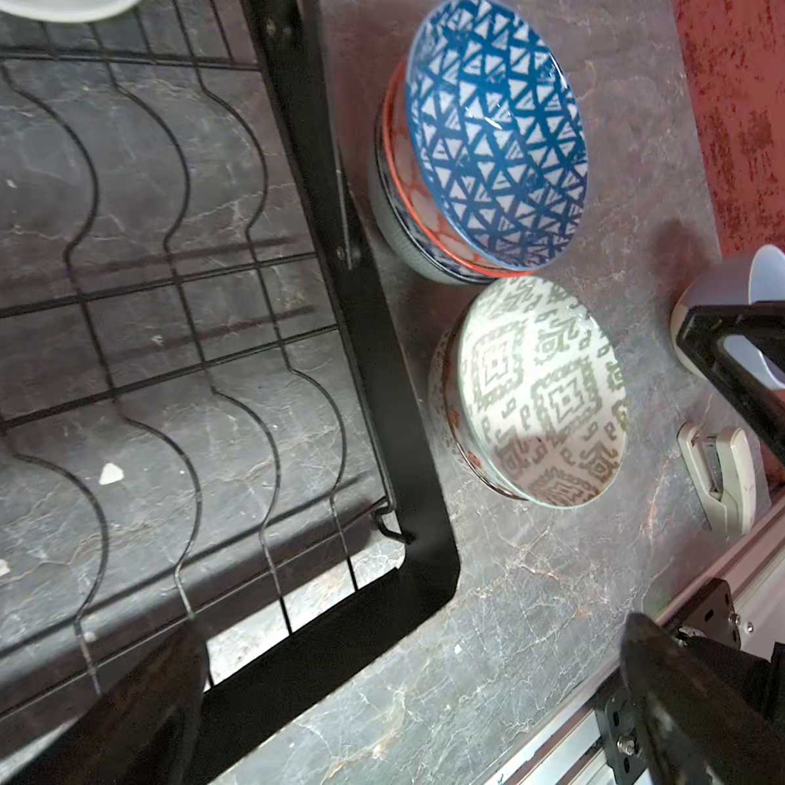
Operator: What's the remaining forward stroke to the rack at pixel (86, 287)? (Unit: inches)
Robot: 5.2
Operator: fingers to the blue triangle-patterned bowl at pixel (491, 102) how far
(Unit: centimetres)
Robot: 25.5
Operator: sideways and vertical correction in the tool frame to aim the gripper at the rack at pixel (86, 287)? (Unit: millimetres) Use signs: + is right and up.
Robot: (-142, 38)
